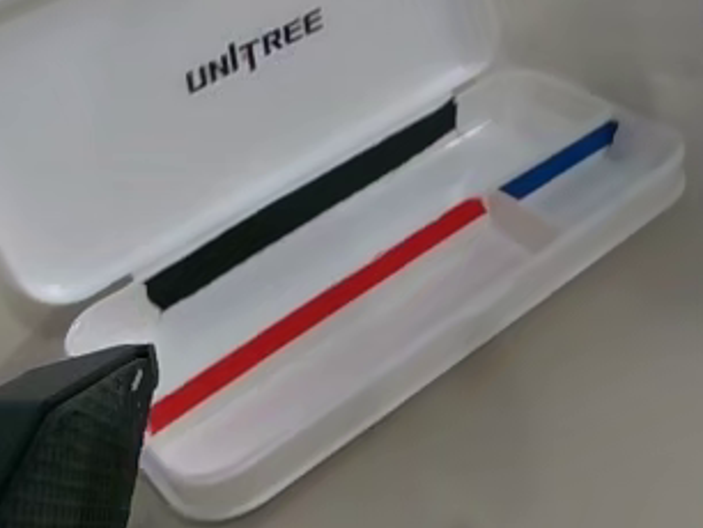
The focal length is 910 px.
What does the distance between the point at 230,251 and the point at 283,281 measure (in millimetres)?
21

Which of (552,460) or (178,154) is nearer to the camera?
(552,460)

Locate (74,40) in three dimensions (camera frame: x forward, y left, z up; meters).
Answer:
(0.247, 0.072, 0.058)

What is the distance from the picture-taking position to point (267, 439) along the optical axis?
0.754 ft

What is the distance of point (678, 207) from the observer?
0.869 feet

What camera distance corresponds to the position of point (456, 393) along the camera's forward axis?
23.2 cm

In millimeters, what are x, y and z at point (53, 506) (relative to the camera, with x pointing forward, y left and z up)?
(74, 24, -20)

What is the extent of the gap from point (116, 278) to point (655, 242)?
0.520ft

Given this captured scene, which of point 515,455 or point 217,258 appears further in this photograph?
point 217,258

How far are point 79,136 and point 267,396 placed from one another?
8.9 cm

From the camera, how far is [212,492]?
8.68 inches

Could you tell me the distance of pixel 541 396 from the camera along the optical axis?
0.226m

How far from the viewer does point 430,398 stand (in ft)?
0.763

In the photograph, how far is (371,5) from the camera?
0.297m

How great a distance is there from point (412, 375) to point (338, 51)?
11.5 centimetres

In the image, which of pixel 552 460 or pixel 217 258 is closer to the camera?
pixel 552 460

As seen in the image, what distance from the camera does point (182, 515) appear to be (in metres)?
0.222

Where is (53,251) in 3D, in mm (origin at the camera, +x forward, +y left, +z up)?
(266, 85, 3)

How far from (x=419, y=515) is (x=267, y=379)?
0.063 meters

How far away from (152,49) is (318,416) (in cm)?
11.3

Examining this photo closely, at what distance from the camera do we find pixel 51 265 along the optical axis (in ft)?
0.877
